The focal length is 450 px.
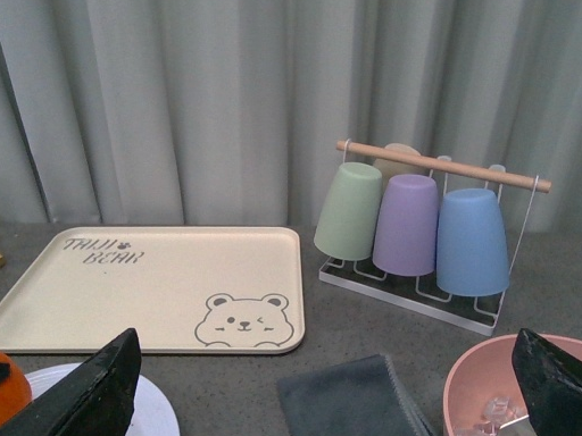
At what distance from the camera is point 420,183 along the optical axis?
0.52 m

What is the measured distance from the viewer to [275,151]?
0.73 m

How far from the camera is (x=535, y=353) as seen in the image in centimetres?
9.2

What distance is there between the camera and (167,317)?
0.56 metres

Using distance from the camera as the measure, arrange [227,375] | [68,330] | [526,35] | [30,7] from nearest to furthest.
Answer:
[227,375]
[68,330]
[30,7]
[526,35]

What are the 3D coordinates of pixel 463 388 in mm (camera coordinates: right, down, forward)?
(145, 145, 378)

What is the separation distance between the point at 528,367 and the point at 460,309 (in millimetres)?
505

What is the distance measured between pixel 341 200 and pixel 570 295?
0.34 metres

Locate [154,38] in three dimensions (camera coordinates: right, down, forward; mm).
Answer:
(-190, -250, 633)

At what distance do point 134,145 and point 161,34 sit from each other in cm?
16.8

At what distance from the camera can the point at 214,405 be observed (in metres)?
0.44

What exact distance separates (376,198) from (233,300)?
0.741ft

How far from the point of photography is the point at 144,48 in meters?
0.63

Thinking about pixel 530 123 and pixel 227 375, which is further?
pixel 530 123

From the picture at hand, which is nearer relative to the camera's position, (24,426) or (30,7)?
(24,426)

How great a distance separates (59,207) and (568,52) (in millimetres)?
825

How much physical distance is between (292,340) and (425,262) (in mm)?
181

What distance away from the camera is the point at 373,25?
0.66 m

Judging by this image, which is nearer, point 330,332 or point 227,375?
point 227,375

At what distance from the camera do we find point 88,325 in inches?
21.40

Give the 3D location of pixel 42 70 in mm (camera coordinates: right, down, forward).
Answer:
(-349, -207, 632)

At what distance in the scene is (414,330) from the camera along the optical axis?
54.4cm

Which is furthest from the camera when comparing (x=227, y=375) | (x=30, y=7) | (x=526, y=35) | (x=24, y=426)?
(x=526, y=35)
